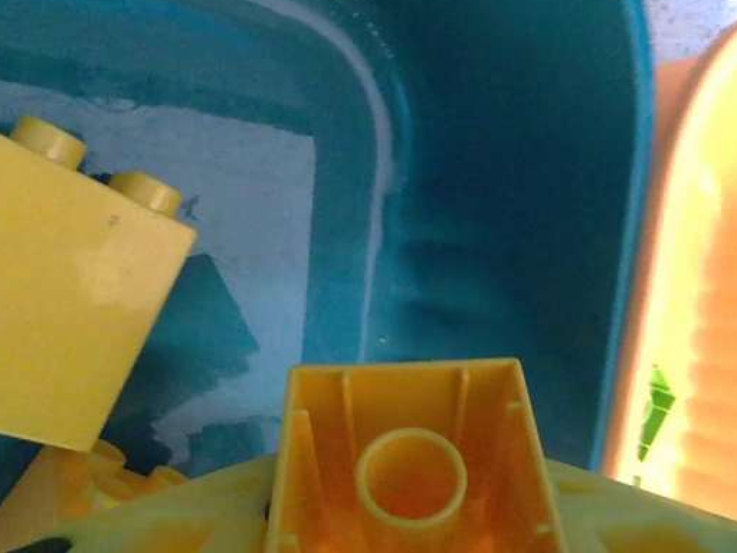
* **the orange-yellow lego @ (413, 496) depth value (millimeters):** 82
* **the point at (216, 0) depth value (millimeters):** 117
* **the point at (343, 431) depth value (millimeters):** 83
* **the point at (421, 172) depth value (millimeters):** 142
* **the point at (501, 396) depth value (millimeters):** 82
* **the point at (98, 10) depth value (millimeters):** 108
